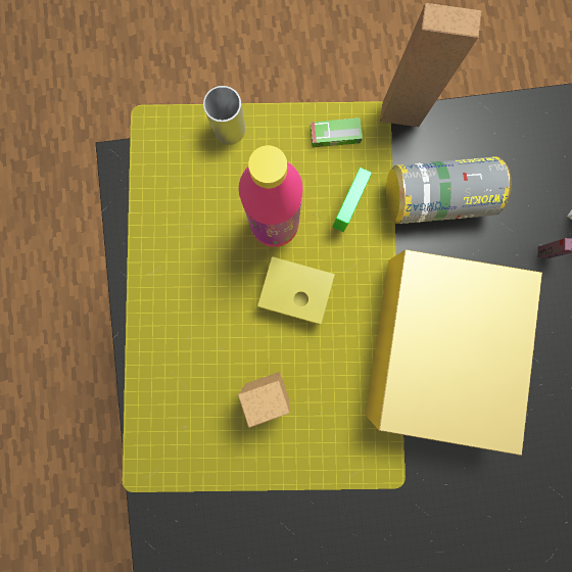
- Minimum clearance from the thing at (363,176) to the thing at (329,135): 1.8 inches
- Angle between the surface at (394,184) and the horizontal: 89°
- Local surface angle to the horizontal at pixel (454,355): 0°
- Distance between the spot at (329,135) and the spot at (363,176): 3.0 inches
